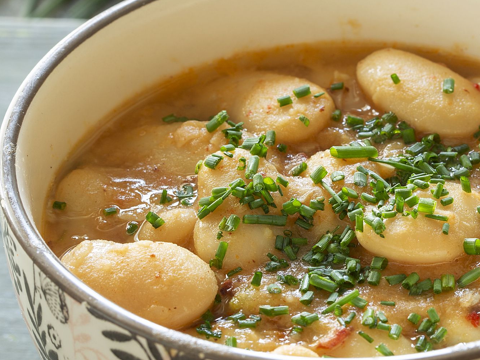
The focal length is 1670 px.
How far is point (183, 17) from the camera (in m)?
0.38
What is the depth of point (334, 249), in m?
0.34
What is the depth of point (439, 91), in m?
0.38
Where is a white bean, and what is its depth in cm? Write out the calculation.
Location: (146, 278)
Edge pixels: (63, 254), (213, 299)
Size in pixels = sqrt((213 - 63)^2 + (299 - 254)^2) = 157 px
Physical size: about 3.0 cm
Distance from the camera = focal length * physical size / size in pixels = 1670 * 3.0 / 157 = 31.9 cm
